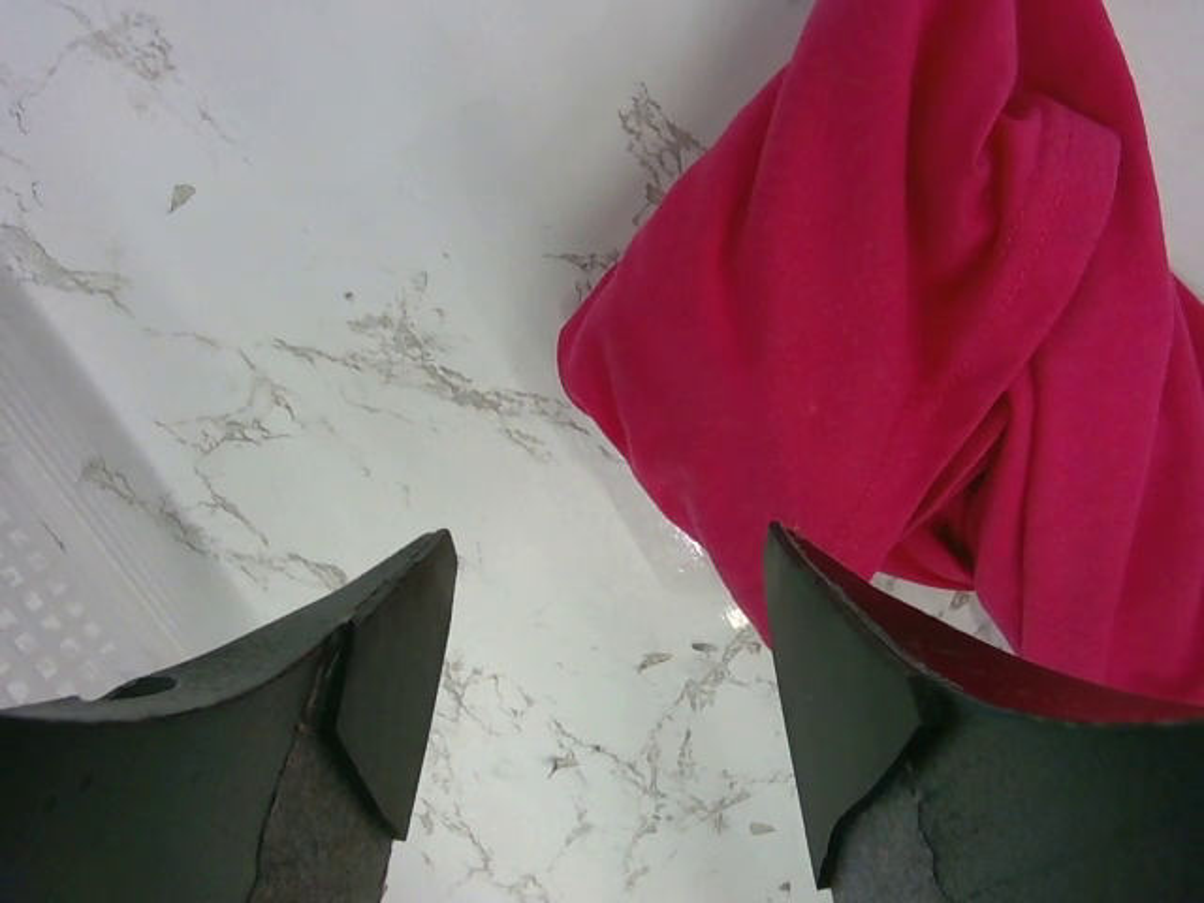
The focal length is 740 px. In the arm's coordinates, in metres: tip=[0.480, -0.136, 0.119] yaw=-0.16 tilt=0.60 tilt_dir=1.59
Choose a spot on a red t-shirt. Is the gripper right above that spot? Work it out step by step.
Red t-shirt: pixel (900, 330)
Going straight down, the gripper lands at: (633, 459)
Gap right in the picture ≈ 0.068 m
Gap up in the picture ≈ 0.037 m
Picture right, in the arm's axes = (cos(yaw), sin(yaw)) = (cos(-0.16), sin(-0.16)) = (0.987, -0.159)
Picture up, in the arm's axes = (-sin(yaw), cos(yaw)) = (0.159, 0.987)
Move = gap right × picture right + gap up × picture up = 0.068 × (0.987, -0.159) + 0.037 × (0.159, 0.987) = (0.073, 0.026) m
Goal = tip + move = (0.480, -0.136) + (0.073, 0.026) = (0.553, -0.110) m
Distance to move = √(0.073² + 0.026²) = 0.077 m
Lined up (within 0.02 m)? 0.077 ≥ 0.02, so no
